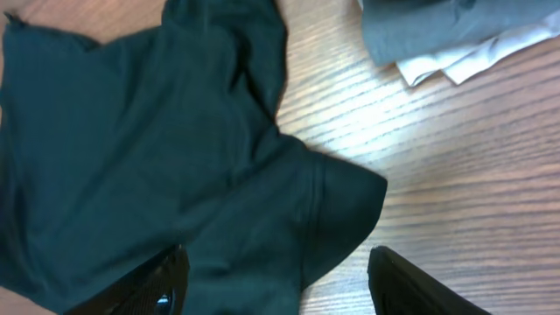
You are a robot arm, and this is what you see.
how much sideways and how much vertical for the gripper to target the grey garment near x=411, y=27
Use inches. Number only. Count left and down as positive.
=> (-3.2, -2.8)
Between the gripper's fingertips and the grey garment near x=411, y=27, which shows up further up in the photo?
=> the grey garment near x=411, y=27
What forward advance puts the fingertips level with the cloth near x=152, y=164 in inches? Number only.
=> 8.8
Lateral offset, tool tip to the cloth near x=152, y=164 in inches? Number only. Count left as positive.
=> 5.8
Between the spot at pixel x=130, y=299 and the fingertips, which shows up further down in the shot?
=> the spot at pixel x=130, y=299
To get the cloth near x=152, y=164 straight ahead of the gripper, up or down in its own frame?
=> down
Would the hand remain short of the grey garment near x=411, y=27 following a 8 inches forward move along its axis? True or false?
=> false
